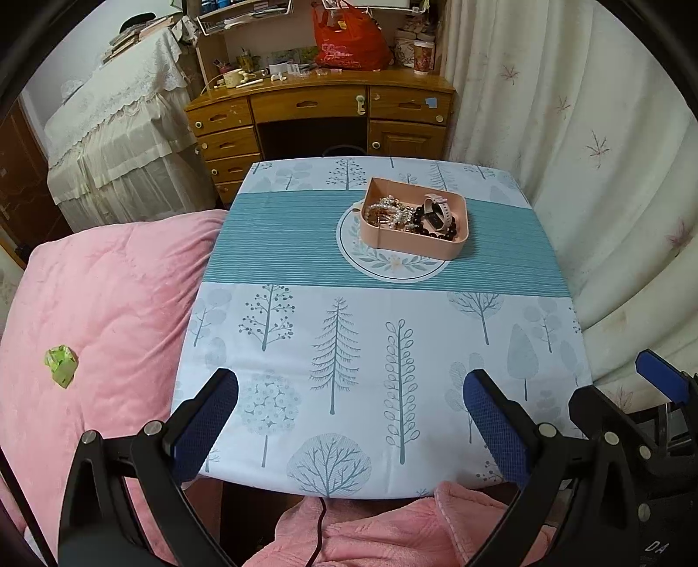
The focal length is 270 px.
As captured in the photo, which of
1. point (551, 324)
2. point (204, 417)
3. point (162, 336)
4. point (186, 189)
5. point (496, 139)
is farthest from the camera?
point (186, 189)

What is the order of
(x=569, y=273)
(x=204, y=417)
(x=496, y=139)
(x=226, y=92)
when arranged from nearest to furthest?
(x=204, y=417) < (x=569, y=273) < (x=496, y=139) < (x=226, y=92)

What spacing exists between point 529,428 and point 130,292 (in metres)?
0.824

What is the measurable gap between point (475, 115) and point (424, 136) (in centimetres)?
32.9

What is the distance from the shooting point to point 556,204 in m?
0.402

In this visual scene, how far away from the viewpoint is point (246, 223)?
47.6cm

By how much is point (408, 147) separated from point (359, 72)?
417mm

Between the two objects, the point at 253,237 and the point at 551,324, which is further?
the point at 253,237

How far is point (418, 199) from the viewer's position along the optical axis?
46.9 centimetres

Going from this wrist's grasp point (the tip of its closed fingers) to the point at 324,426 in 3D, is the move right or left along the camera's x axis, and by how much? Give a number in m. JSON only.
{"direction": "left", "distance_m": 0.028}

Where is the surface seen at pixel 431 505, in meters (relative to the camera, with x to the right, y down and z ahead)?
(0.082, 0.204, 0.193)

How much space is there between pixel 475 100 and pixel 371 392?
0.919 m

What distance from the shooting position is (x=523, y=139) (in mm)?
507

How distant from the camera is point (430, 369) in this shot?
1.083 feet

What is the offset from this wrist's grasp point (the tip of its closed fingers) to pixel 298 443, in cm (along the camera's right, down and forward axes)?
(-6.0, 14.5, 15.8)

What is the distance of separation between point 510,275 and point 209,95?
137.9 centimetres

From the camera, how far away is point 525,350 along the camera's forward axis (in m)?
0.331

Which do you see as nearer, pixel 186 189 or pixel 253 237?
pixel 253 237

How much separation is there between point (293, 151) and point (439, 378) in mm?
1473

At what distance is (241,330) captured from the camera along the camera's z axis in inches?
14.49

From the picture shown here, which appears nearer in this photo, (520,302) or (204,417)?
(204,417)

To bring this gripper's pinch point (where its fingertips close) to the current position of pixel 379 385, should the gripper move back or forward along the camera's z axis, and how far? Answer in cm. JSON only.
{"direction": "forward", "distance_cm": 19.3}

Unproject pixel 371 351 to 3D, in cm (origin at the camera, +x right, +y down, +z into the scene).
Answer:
(3.2, 7.2, 34.6)

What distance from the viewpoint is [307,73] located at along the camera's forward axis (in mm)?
868

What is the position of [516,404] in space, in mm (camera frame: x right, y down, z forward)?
(60, 39, 76)

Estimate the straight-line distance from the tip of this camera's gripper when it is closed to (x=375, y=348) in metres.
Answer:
0.224

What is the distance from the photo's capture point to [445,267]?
409 mm
